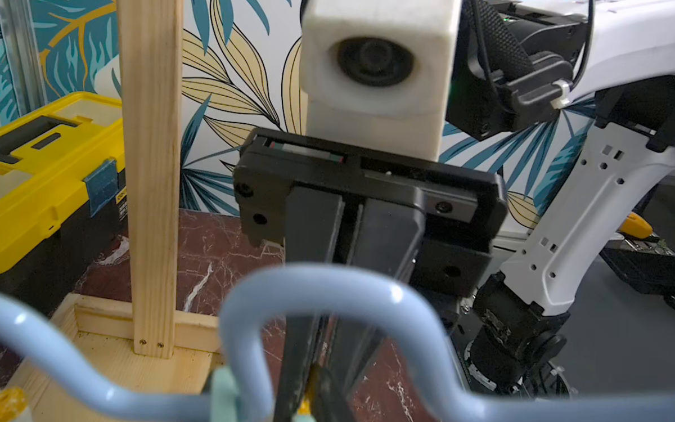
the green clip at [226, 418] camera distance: 6 centimetres.
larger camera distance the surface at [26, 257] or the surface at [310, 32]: The surface at [26, 257].
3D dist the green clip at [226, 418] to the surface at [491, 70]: 22 centimetres.
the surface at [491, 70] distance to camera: 22 centimetres.
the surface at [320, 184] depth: 14 centimetres.
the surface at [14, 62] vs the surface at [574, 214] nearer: The surface at [574, 214].
